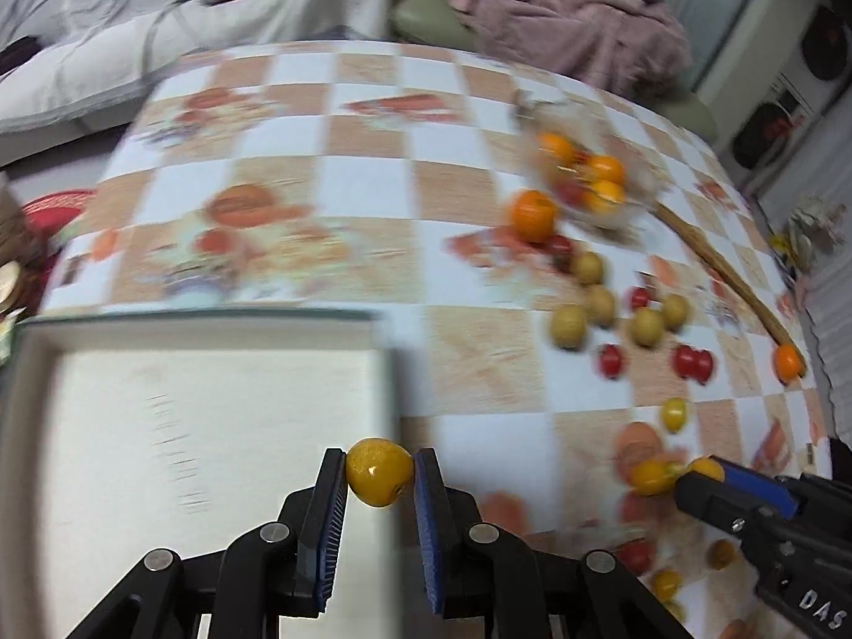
Question: If this photo were rotated 90 degrees counterclockwise, would the white tray at pixel x=140, y=435 end up nearer the top or bottom?
Answer: bottom

Question: If the camera pans left, does the white tray at pixel x=140, y=435 leave the frame earlier or later than whatever is at the centre right now?
Answer: later

